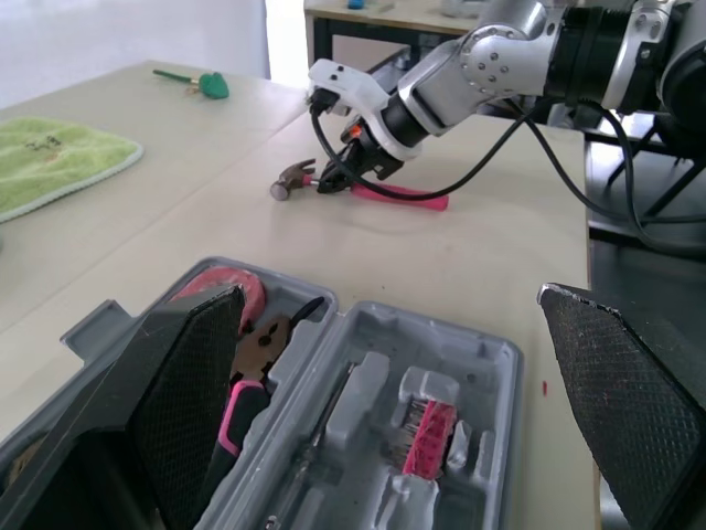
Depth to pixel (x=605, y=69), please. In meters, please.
0.284
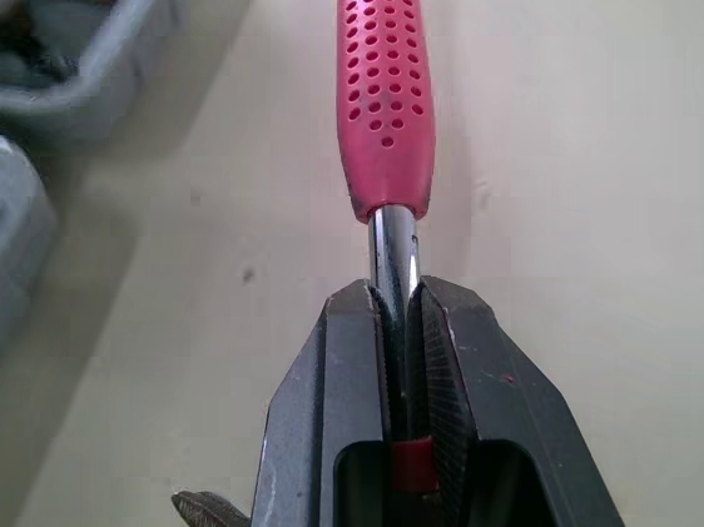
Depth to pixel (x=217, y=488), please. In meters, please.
0.093
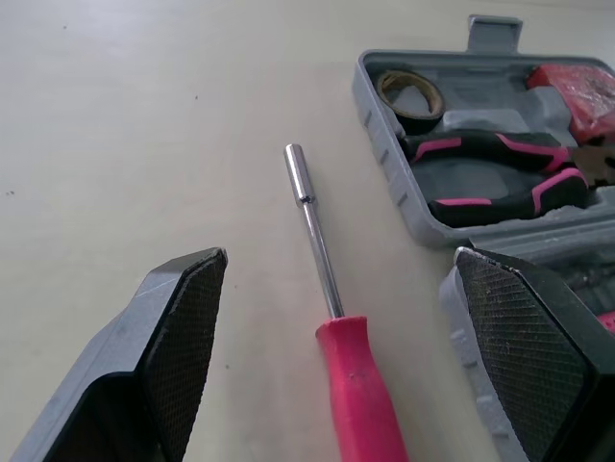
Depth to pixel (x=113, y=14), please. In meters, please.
0.203
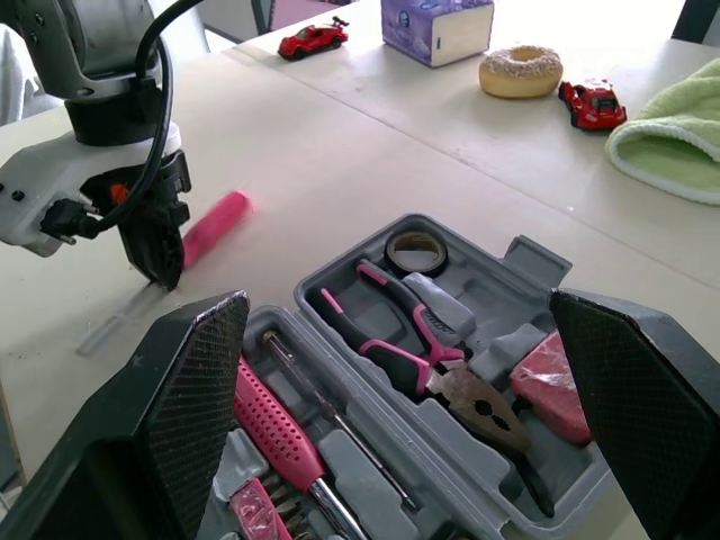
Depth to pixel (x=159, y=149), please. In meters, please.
0.232
